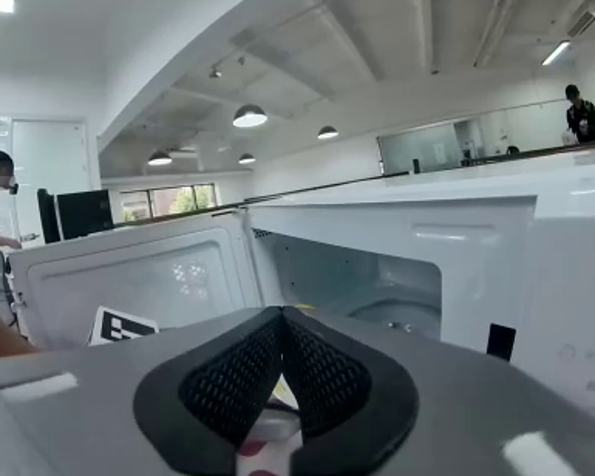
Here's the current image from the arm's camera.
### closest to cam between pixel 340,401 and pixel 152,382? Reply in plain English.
The nearer one is pixel 152,382.

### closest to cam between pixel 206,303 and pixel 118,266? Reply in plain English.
The nearer one is pixel 118,266.

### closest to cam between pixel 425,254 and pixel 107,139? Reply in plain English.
The nearer one is pixel 425,254.

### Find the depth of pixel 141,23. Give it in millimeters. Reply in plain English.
It's 1329 millimetres away.

